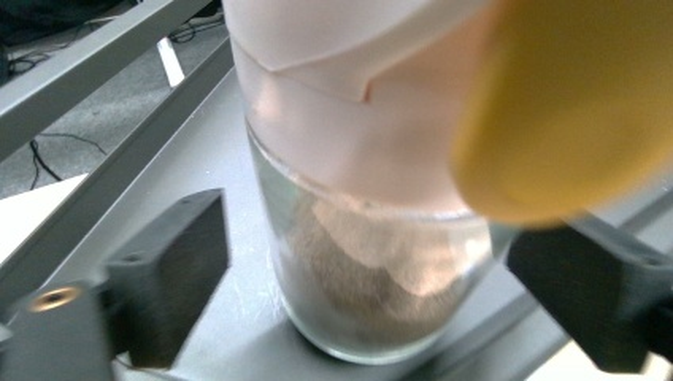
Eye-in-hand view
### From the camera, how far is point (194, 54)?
It's 152.7 cm away.

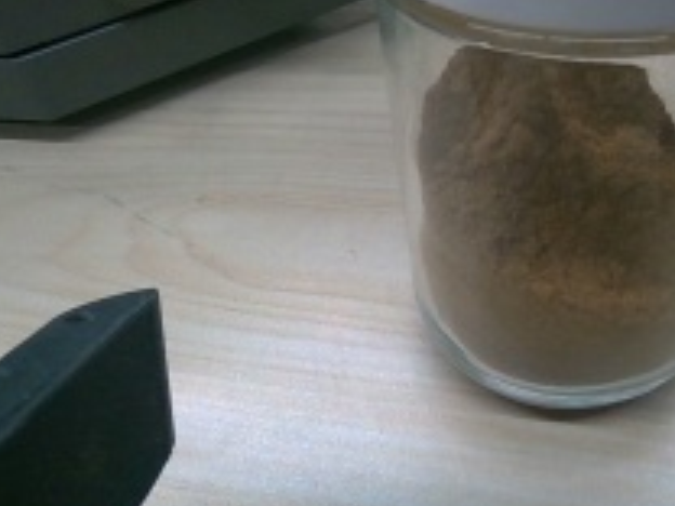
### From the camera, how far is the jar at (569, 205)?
It's 10.5 cm away.

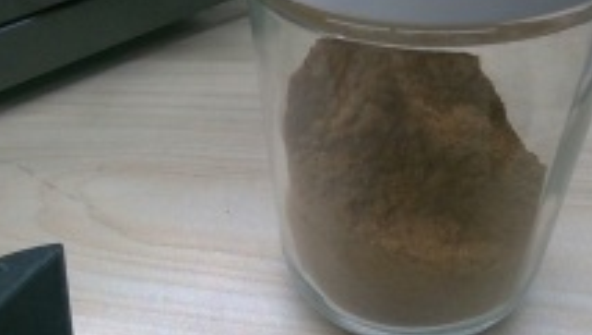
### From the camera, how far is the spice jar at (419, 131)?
It's 10.3 cm away.

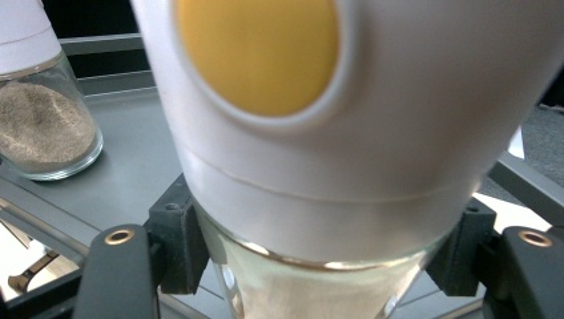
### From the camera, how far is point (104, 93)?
It's 32.0 cm away.

